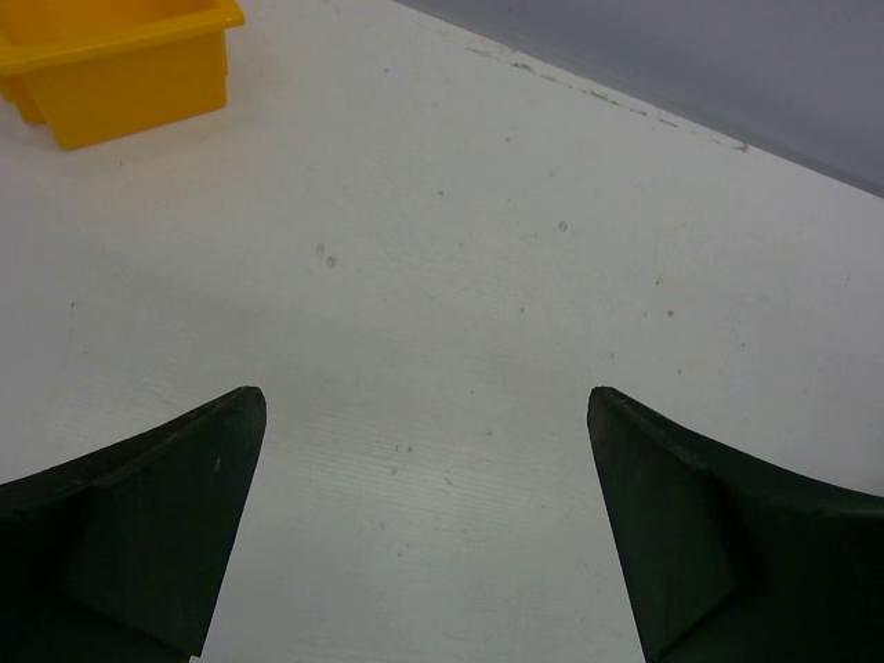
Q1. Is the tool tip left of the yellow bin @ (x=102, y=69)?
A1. No

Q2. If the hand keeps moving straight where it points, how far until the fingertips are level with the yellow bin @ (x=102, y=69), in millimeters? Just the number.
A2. 217

